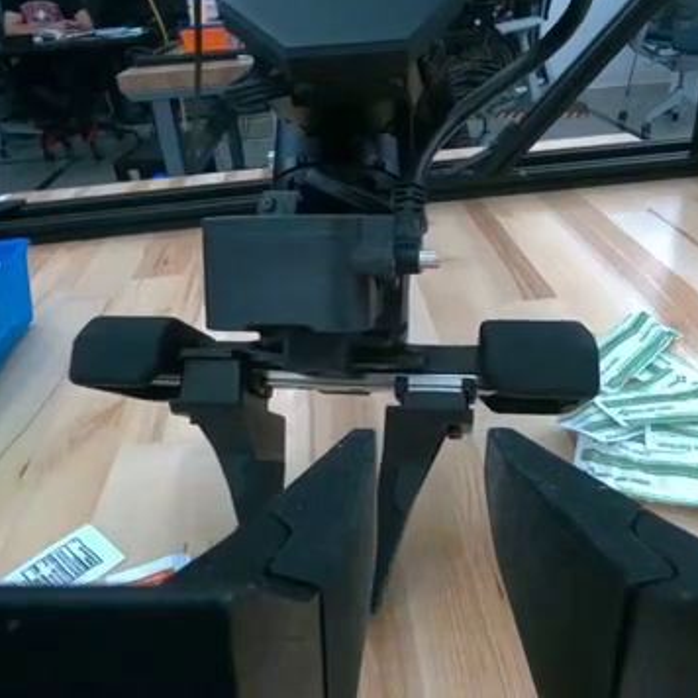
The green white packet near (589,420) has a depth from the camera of 30 cm.
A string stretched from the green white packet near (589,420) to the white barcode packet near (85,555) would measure 23 cm.
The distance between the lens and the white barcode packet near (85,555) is 26 cm.
